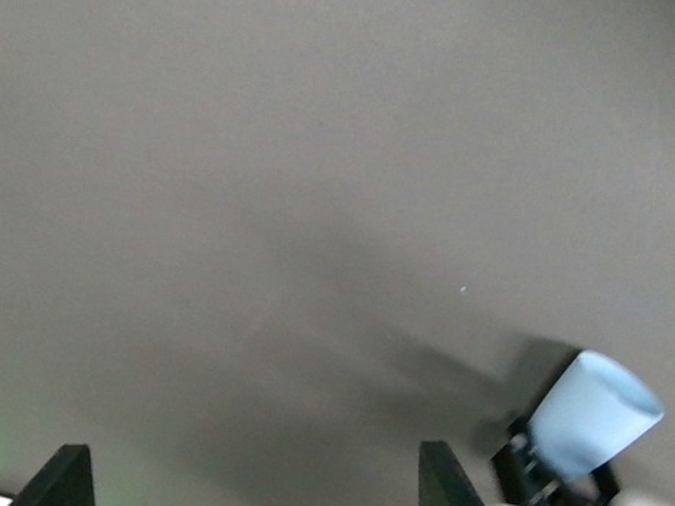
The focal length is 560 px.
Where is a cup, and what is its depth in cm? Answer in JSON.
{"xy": [597, 408], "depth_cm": 43.8}
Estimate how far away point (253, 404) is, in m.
0.53
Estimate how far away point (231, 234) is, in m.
0.47
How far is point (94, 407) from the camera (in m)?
0.54
